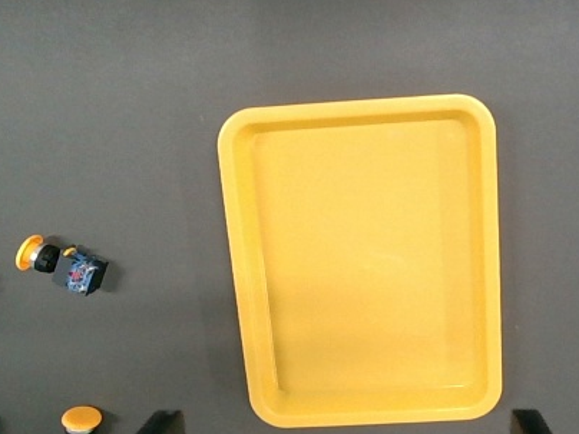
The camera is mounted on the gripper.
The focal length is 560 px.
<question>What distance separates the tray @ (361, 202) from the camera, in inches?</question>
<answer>22.3 in</answer>
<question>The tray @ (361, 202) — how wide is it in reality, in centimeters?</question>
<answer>26.6 cm</answer>
